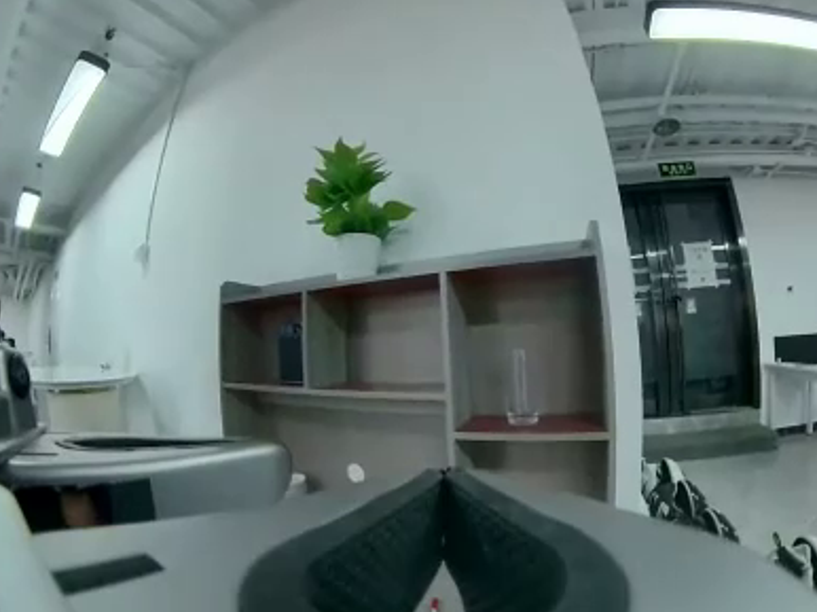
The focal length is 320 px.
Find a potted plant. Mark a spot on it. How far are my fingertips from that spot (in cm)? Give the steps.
Where the fingertips would meet: at (435, 465), depth ≈ 10.7 cm
Potted plant: at (339, 187), depth ≈ 55.3 cm
Ahead = object depth − fingertip depth = 55.3 − 10.7 = 44.6 cm
Right of the fingertips ≈ -21.0 cm
Down from the fingertips ≈ -29.3 cm
Distance = √(ahead² + right² + down²) = √(44.6² + (-21.0)² + (-29.3)²) = 57.3 cm
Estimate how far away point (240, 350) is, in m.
0.736
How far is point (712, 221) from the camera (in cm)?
269.5
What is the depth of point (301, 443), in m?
0.751
